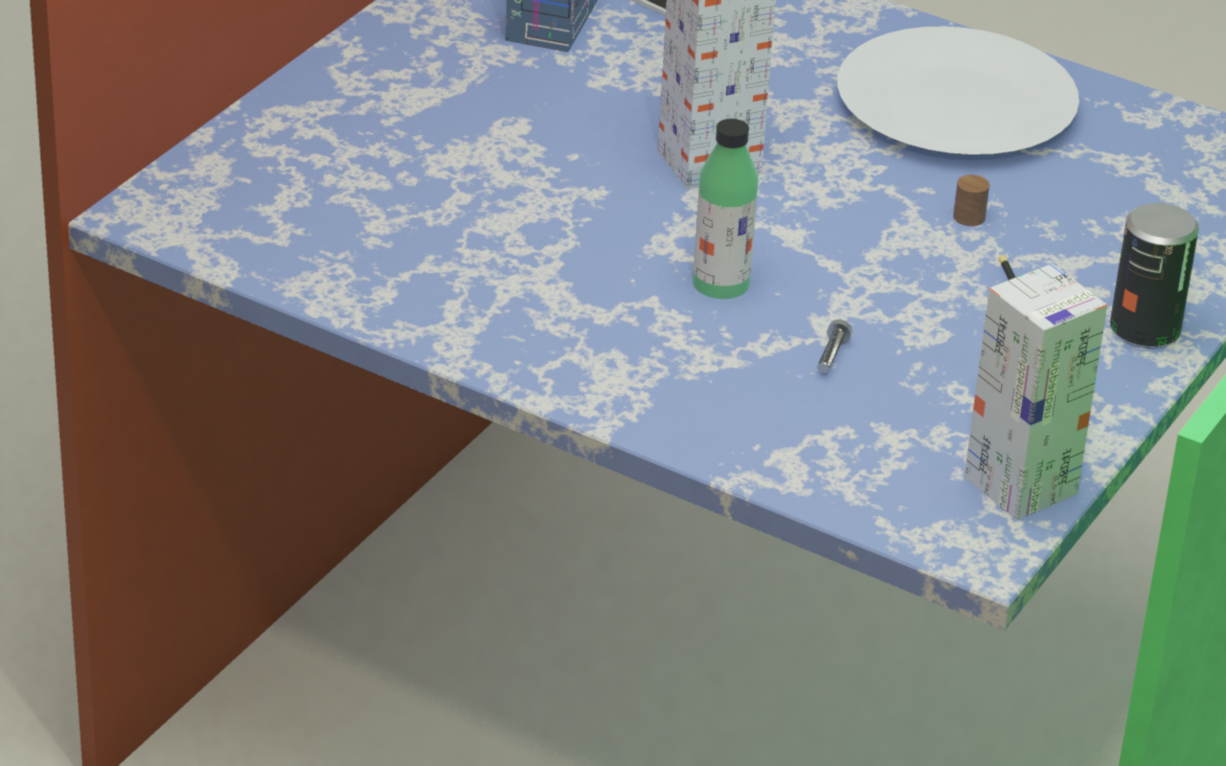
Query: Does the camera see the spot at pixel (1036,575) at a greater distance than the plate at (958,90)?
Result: no
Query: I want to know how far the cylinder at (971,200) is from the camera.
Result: Estimated at 3.25 meters.
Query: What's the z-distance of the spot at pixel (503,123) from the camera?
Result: I'd say 3.38 meters.
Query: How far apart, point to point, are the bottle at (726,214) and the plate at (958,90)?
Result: About 0.46 meters.
